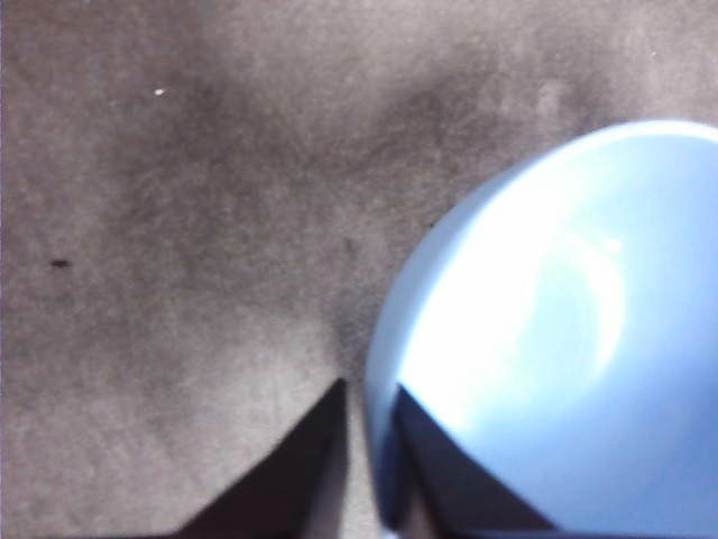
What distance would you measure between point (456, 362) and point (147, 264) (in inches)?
3.56

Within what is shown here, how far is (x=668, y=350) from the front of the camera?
0.16 meters

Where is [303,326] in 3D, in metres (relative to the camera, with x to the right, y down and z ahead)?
(-0.019, 0.017, 0.150)

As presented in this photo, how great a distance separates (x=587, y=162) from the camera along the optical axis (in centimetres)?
12.8

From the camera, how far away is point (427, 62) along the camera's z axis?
6.02 inches

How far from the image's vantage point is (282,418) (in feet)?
0.50

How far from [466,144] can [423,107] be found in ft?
0.06

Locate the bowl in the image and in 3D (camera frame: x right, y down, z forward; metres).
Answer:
[561,337], at (0.062, 0.021, 0.163)

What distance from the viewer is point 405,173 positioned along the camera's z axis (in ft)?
0.51

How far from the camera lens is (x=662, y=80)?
0.19m

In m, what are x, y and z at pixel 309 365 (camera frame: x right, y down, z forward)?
(-0.017, 0.029, 0.152)

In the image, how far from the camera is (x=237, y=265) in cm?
14.0

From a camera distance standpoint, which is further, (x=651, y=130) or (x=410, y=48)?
(x=410, y=48)

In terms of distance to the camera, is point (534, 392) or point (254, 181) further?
point (534, 392)

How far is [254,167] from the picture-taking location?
0.14 meters

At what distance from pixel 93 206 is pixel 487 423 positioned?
0.12 meters

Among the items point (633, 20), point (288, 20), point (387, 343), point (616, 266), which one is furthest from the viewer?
point (633, 20)

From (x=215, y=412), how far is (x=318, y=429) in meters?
0.06
